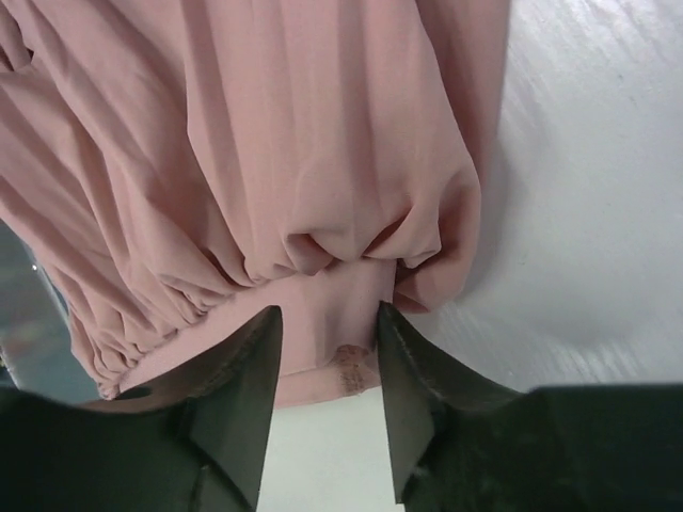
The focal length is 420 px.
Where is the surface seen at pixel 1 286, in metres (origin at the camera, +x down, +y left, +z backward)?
(0.035, 0.435, -0.530)

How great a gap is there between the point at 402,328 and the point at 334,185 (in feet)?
0.165

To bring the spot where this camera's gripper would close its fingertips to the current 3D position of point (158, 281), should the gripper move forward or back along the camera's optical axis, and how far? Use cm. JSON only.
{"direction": "forward", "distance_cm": 5.3}

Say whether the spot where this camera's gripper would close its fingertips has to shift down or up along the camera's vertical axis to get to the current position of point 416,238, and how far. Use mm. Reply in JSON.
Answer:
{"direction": "up", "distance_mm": 26}

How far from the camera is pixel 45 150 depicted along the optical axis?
0.698ft

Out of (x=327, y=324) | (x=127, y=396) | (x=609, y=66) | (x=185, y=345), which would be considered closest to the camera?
(x=127, y=396)

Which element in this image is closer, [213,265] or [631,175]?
[631,175]

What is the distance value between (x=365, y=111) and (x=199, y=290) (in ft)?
0.394

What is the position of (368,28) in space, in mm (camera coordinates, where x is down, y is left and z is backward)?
(-67, -7, -122)

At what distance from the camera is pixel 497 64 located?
125mm

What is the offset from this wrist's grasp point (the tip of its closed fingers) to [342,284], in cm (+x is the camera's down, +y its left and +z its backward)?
(-1.0, -0.5, -0.4)

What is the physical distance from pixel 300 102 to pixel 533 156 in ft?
0.247

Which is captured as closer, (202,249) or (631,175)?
(631,175)

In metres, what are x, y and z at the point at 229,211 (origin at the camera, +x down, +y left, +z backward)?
(-0.020, 0.047, -0.176)

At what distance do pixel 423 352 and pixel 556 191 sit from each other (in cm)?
6.9

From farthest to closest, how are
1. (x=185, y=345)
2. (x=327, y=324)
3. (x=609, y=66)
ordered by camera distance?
(x=185, y=345) > (x=327, y=324) > (x=609, y=66)

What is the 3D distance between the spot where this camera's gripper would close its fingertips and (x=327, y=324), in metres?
0.009

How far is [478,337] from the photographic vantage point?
157mm

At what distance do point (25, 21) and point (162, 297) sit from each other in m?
0.138

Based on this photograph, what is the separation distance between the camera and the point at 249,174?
168 mm

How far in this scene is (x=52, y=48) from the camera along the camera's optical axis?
182 millimetres

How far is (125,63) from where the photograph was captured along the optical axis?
0.175m

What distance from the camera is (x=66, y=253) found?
23.2 centimetres

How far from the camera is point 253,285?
0.189 metres

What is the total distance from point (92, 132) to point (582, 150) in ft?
0.647

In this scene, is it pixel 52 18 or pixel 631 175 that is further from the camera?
pixel 52 18

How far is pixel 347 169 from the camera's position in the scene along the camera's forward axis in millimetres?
133
